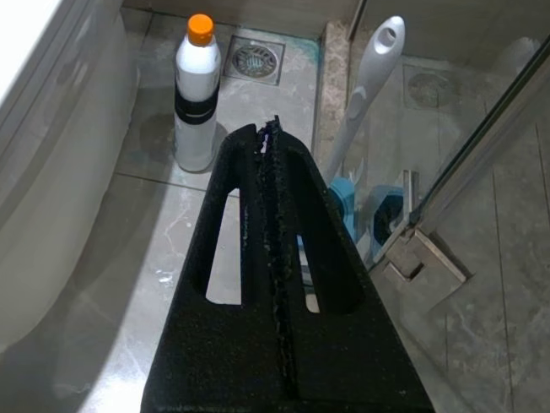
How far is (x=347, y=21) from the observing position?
3.157 feet

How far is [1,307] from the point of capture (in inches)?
23.87

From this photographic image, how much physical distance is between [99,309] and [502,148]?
555 millimetres

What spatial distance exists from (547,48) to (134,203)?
24.42 inches

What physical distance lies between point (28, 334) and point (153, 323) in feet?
0.54

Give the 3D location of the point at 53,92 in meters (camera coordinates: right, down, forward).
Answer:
(-0.179, -0.091, 0.416)

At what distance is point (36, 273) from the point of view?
2.102 ft

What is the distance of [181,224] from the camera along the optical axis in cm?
79.8

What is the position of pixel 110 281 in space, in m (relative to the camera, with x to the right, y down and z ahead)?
(-0.232, 0.106, 0.744)

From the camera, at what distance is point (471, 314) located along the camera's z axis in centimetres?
50.4

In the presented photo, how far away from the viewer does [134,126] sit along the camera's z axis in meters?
0.86

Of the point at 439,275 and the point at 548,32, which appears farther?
the point at 439,275

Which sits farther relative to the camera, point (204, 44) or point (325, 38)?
point (325, 38)

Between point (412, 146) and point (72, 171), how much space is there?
0.43 metres

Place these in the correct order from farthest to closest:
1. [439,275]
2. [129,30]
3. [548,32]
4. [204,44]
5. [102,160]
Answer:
[129,30] > [102,160] > [204,44] > [439,275] > [548,32]

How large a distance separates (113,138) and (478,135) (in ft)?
1.88

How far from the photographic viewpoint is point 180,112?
729 millimetres

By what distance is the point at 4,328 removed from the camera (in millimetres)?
643

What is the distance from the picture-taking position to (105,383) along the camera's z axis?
68.4 centimetres

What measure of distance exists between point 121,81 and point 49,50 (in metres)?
0.41

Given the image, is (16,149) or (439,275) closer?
(16,149)

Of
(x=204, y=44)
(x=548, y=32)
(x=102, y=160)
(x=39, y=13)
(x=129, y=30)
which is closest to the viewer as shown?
(x=548, y=32)

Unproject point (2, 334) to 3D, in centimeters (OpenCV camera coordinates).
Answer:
(-33.9, 16.1, 64.9)
